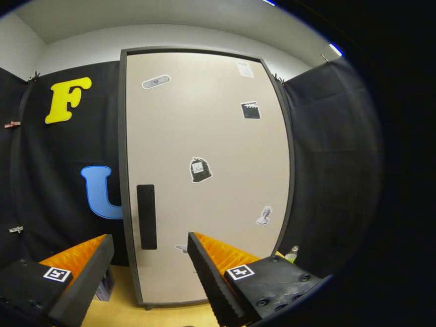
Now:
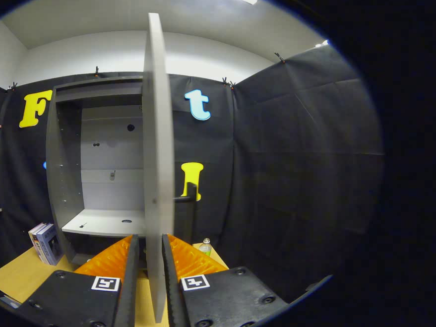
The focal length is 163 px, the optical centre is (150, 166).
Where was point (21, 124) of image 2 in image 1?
[47, 120]
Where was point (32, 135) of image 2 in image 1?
[62, 133]
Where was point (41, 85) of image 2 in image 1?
[71, 73]
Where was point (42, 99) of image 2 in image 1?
[76, 88]
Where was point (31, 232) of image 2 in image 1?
hidden
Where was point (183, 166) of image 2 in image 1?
hidden
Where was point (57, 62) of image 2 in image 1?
[88, 52]
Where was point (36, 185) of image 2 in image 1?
[70, 193]
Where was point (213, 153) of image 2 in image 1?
hidden
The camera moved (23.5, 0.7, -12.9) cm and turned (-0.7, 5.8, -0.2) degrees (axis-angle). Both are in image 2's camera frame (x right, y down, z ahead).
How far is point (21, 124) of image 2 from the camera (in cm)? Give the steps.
Same point in image 1: (47, 120)
Lens distortion: too large to triangulate
Depth by eye ≈ 83.6 cm
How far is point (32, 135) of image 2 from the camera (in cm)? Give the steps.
Same point in image 1: (62, 133)
Lens distortion: too large to triangulate
Depth by eye ≈ 84.6 cm
